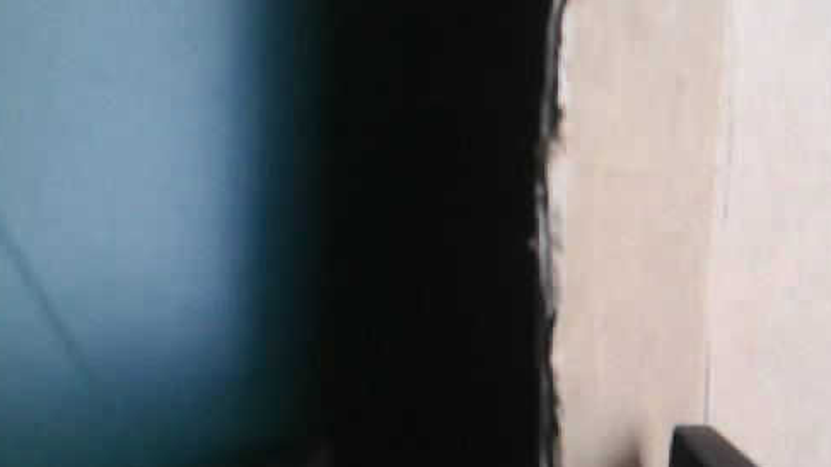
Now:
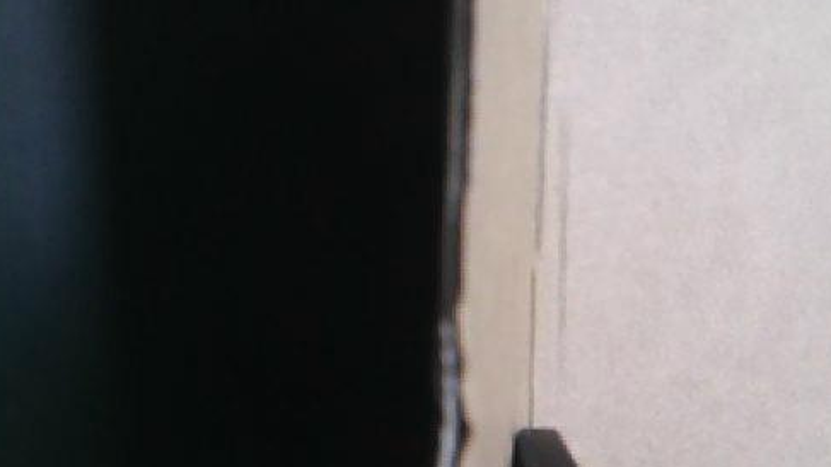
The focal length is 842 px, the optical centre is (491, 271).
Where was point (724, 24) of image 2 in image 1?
[829, 25]
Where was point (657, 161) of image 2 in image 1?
[786, 120]
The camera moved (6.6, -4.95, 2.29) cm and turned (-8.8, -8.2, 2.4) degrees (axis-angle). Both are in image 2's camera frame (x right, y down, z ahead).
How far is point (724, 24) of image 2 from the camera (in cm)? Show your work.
Same point in image 1: (829, 25)
Lens distortion: small
Corrected for the turn = (829, 25) rotated by (8.8, 8.2, -2.4) degrees = (991, -167)
Disparity in x = 991 - 724 = 267 px
Pixels from centre = 991 - 491 = 500 px
Depth = (focal length · move right - pixels from centre · move ahead) / disparity = (842 · 6.6 - 500 · 2.29) / 267 = (5557.2 - 1145) / 267 = 4412.2 / 267 = 16.5 cm
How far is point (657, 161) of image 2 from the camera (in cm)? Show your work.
Same point in image 1: (786, 120)
Lens distortion: small
Corrected for the turn = (786, 120) rotated by (8.8, 8.2, -2.4) degrees = (936, -50)
Disparity in x = 936 - 657 = 279 px
Pixels from centre = 936 - 491 = 445 px
Depth = (focal length · move right - pixels from centre · move ahead) / disparity = (842 · 6.6 - 445 · 2.29) / 279 = (5557.2 - 1019.05) / 279 = 4538.15 / 279 = 16.3 cm
